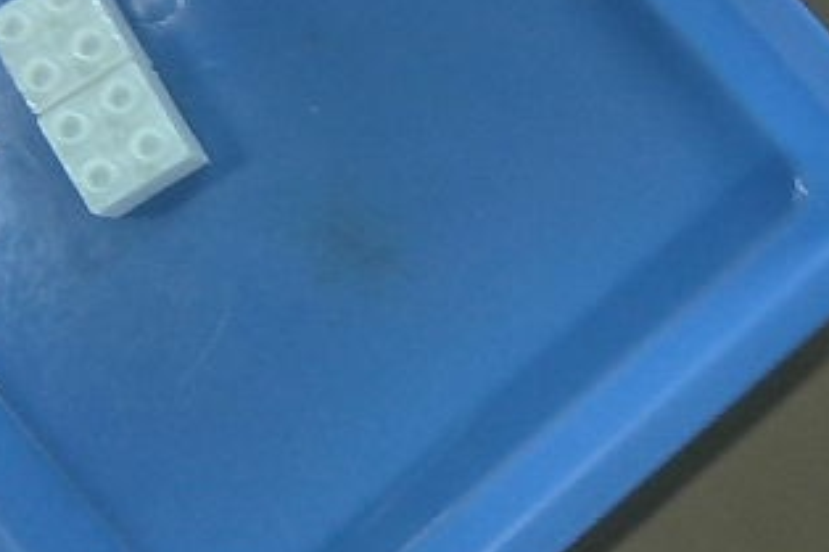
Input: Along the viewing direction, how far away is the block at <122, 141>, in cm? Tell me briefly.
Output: Seen from the camera, the block at <122, 141> lies at a depth of 36.7 cm.
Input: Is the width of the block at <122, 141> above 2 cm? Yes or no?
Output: Yes
